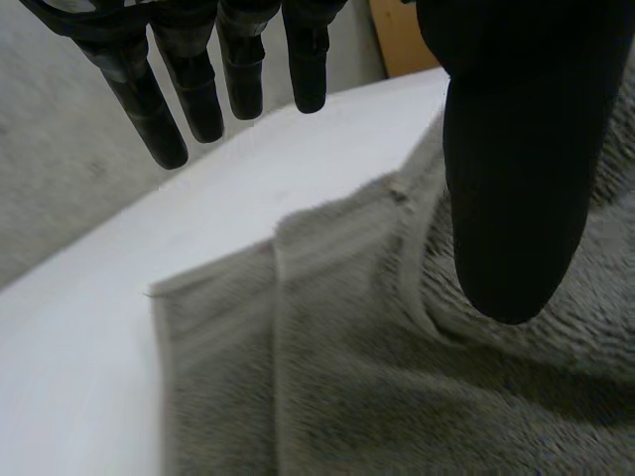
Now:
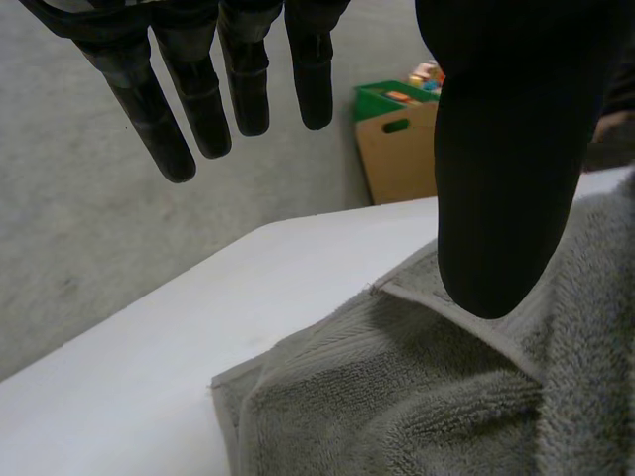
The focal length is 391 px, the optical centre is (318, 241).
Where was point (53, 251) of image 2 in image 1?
[77, 135]
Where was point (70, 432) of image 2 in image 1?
[128, 278]
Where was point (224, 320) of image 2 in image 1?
[249, 186]
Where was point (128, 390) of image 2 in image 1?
[170, 245]
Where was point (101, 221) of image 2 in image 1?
[117, 105]
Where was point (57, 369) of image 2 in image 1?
[103, 240]
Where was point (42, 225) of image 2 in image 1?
[61, 109]
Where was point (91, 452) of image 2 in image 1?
[149, 287]
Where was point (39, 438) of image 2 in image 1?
[103, 284]
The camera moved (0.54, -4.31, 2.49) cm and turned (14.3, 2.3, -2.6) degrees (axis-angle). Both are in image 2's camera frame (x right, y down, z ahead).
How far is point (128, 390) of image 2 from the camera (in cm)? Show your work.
Match in image 1: (170, 245)
Lens distortion: small
Without the rotation = (170, 245) rotated by (-14.3, -2.3, 2.6) degrees = (144, 338)
Shift in y = 338 − 390 = -52 px
Pixels from centre = 338 − 241 = 97 px
Depth = (focal length × move down − pixels from centre × move ahead) / shift = (391 × (-4.31) − 97 × 2.49) / (-52) = (-1685.21 − 241.53) / (-52) = -1926.74 / (-52) = 37.1 cm
